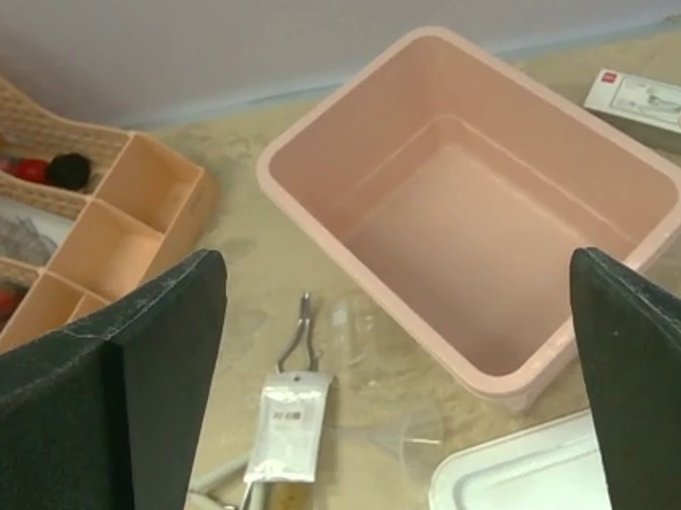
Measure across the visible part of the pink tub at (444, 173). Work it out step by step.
Physical size ~ 21.2 cm
Edge pixels: (376, 300), (564, 100)
Apparent size = sqrt((564 - 376)**2 + (300 - 100)**2) = 274 px
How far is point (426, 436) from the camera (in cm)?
56.7
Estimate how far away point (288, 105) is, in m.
0.807
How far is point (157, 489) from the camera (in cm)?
10.9
